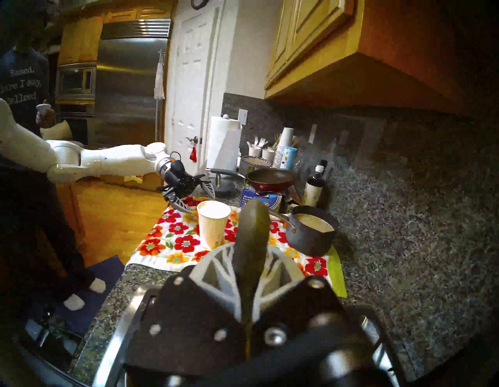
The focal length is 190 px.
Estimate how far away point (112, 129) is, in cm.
213.2
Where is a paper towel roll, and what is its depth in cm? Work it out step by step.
Position in the image: (224, 140)
Endpoints: (208, 141), (239, 145)
Size in the image = sqrt((239 - 208)^2 + (145 - 141)^2) = 31 px
Real size: about 15.5 cm
Distance = focal length * real size / size in the image = 190 * 15.5 / 31 = 95.0 cm
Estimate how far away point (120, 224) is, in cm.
178.5
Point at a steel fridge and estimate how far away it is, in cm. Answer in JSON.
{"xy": [132, 46], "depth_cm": 178.4}
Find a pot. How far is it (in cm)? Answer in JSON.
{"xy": [312, 242], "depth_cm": 51.4}
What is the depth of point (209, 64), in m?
1.45
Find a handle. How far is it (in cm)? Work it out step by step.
Position in the image: (217, 169)
Endpoints: (205, 168), (244, 175)
Size in the image = sqrt((244 - 205)^2 + (175 - 168)^2) = 40 px
Real size: about 17.3 cm
Distance = focal length * real size / size in the image = 190 * 17.3 / 40 = 82.2 cm
